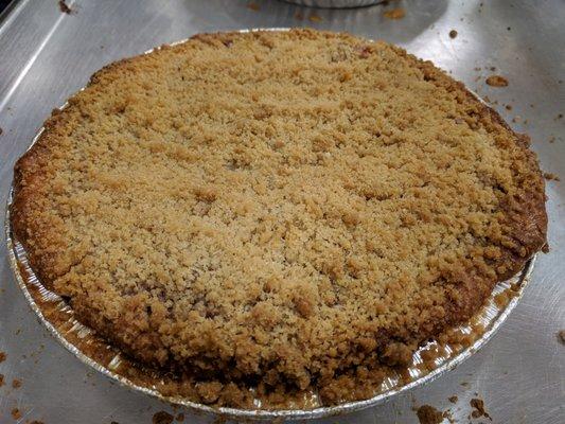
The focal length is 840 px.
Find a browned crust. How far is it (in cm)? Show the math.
Location: (384, 343)
Edge pixels: (15, 233), (545, 237)
Size in pixels = √((545 - 15)² + (237 - 233)²) = 530 px
Actual size ≈ 23.8 cm
Distance = focal length × actual size / size in pixels = 840 × 23.8 / 530 = 37.7 cm
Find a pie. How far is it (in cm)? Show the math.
Location: (278, 208)
Edge pixels: (15, 208), (541, 204)
Size in pixels = √((541 - 15)² + (208 - 204)²) = 526 px
Actual size ≈ 24.2 cm
Distance = focal length × actual size / size in pixels = 840 × 24.2 / 526 = 38.6 cm
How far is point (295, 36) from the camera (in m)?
0.467
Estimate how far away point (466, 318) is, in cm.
36.5
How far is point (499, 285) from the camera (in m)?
0.383
